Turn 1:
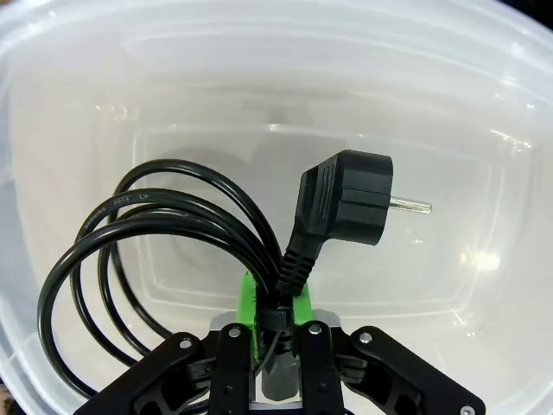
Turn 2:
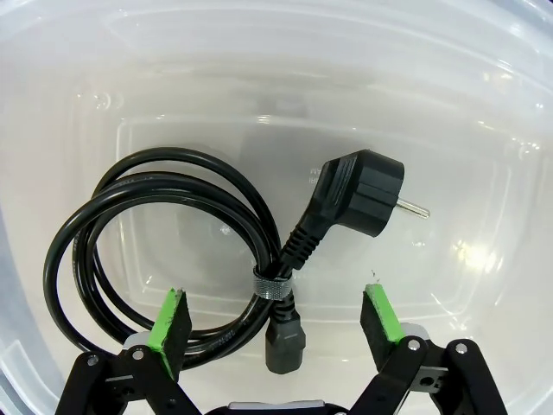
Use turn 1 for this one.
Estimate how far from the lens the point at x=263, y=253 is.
Around 5.2 inches

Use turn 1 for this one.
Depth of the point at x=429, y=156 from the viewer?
Around 6.6 inches

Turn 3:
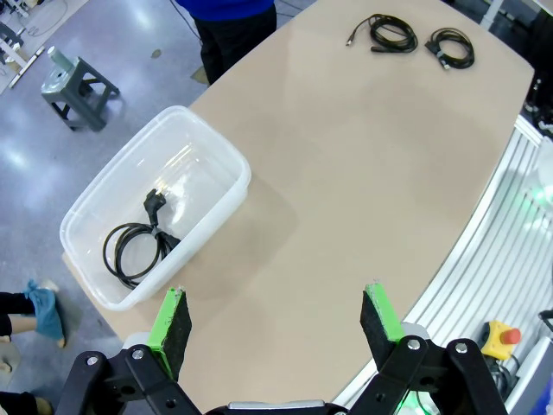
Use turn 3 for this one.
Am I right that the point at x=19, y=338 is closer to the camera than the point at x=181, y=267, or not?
No

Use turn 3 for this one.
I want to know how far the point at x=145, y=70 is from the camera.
Around 72.3 inches

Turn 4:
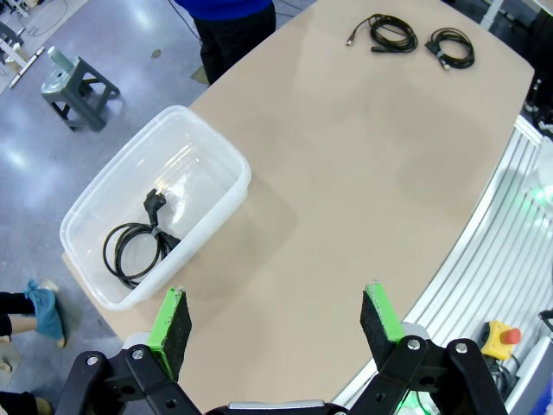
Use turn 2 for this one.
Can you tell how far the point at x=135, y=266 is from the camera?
Around 6.9 inches

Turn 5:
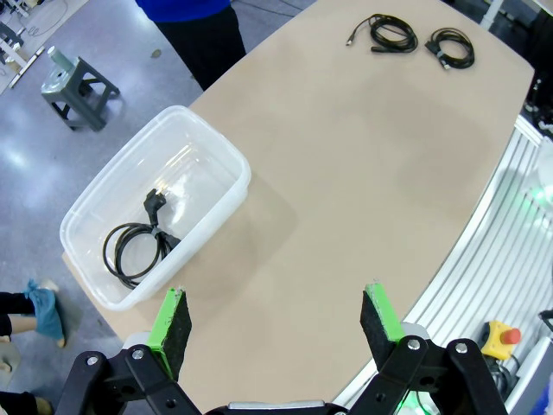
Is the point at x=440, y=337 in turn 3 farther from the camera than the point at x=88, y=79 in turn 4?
No

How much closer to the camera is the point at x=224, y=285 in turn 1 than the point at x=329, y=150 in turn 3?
15.4 inches

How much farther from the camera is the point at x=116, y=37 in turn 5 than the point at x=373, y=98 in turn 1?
71.3 inches

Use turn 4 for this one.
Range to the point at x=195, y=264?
Around 21.8 inches

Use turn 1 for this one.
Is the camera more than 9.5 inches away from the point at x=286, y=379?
No

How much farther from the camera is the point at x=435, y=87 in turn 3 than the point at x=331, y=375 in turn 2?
15.1 inches

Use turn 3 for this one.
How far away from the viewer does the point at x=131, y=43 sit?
Around 75.8 inches

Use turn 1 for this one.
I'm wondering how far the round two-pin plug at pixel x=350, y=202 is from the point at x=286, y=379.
Around 4.1 inches

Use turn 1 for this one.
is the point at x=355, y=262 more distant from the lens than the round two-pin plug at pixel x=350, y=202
Yes

